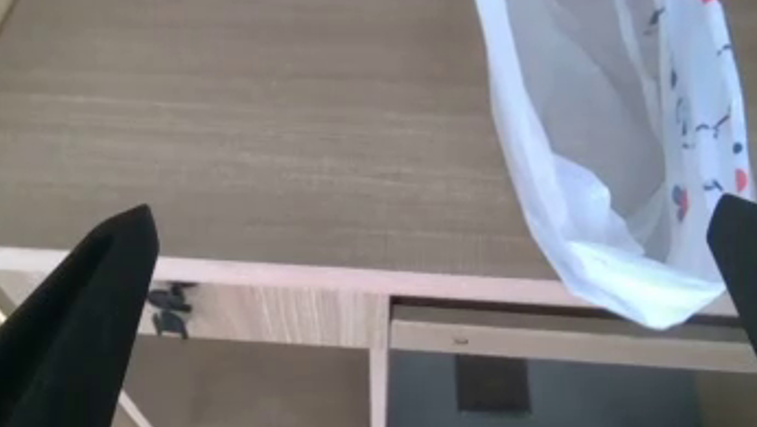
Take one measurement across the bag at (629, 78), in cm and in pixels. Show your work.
Actual span ≈ 13.1 cm
Edge pixels: (493, 103), (734, 59)
Apparent span = √((734 - 493)² + (103 - 59)²) = 245 px
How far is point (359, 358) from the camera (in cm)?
106.4
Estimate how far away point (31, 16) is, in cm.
57.1
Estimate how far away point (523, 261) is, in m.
0.452
